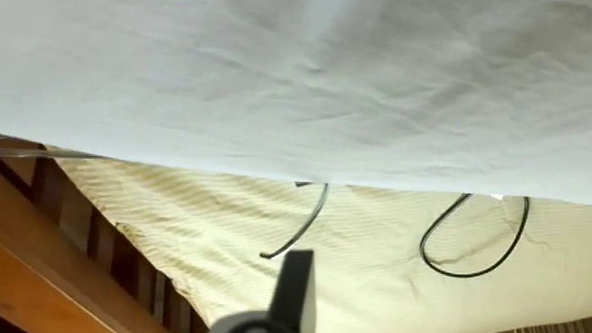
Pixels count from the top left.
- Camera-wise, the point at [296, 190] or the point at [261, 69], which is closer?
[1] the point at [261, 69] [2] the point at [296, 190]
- 1
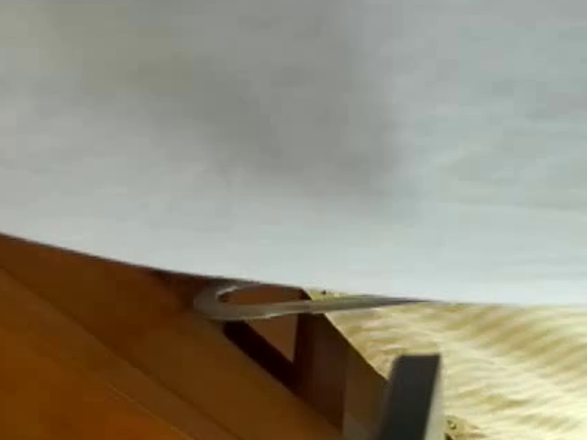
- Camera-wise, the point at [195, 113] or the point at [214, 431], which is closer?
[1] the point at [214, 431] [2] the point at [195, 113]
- 2
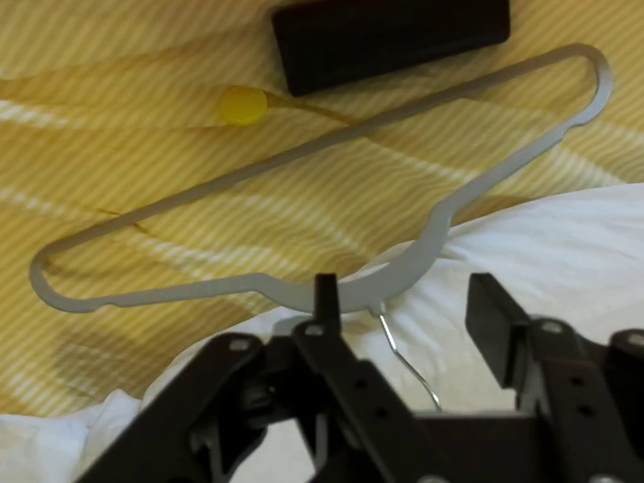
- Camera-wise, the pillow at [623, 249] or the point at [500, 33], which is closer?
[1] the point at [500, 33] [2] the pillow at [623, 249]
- 2
